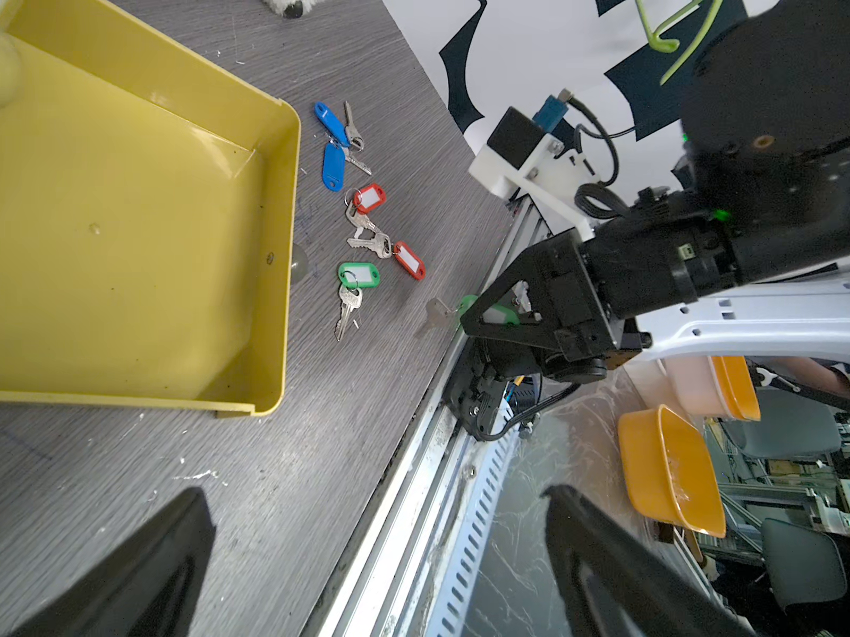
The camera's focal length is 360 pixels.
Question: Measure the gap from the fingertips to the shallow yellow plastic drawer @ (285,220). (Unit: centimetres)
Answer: 18.9

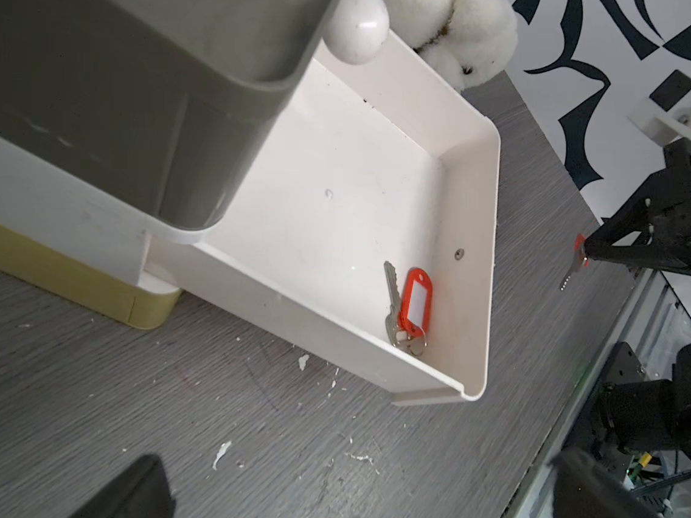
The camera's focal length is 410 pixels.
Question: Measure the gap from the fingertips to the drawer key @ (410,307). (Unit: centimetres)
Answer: 18.0

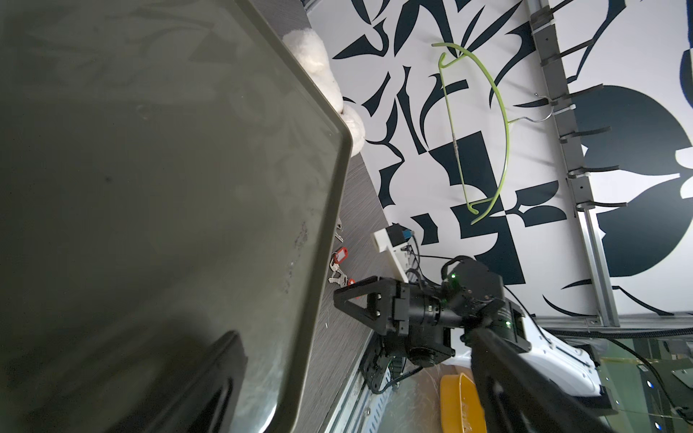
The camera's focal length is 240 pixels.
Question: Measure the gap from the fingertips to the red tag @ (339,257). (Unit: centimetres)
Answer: 40.8

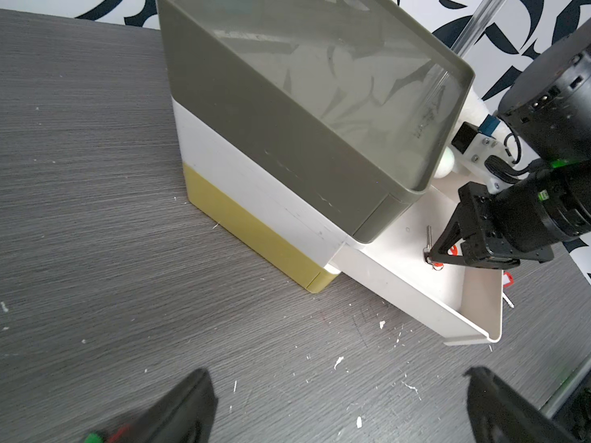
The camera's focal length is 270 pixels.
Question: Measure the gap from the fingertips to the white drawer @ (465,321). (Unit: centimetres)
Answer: 19.4

